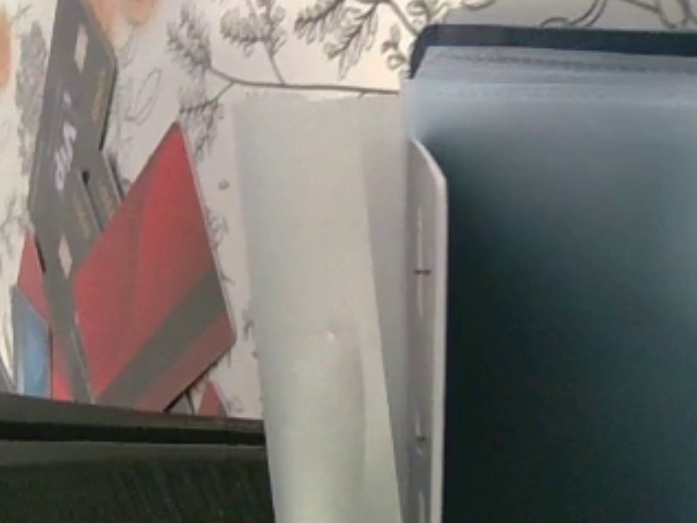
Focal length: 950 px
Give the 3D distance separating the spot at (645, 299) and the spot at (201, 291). 13.7 cm
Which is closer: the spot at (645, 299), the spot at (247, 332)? the spot at (645, 299)
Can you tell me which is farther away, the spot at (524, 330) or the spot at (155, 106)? the spot at (155, 106)
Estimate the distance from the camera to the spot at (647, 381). 8.5 cm
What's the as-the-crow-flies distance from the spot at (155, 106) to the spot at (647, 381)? 16.8 cm
